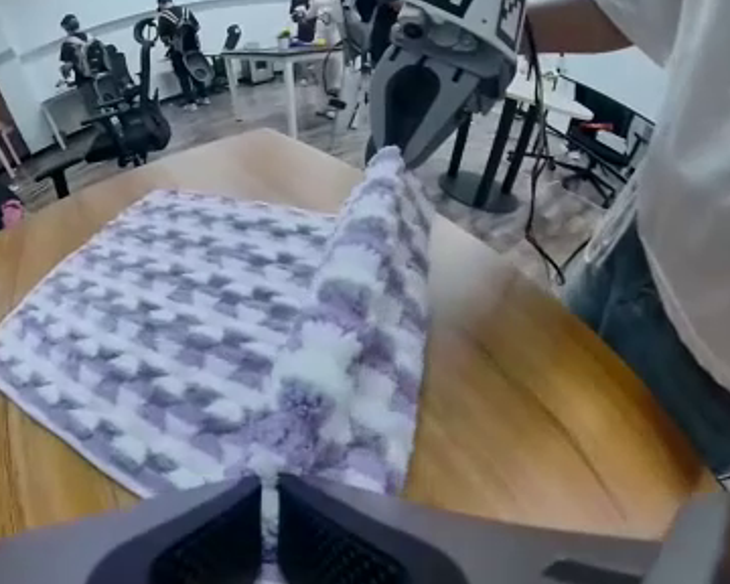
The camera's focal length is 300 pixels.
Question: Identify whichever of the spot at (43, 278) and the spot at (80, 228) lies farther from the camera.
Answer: the spot at (80, 228)

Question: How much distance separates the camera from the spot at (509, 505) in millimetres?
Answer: about 179 millimetres

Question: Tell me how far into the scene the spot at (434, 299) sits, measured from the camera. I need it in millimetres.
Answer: about 295 millimetres

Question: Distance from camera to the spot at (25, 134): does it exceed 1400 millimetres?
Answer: yes

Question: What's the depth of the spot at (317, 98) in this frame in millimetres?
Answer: about 3238 millimetres

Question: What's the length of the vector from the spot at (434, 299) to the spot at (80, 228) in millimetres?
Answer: about 481 millimetres

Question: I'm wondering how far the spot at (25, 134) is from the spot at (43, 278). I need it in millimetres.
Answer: about 4525 millimetres

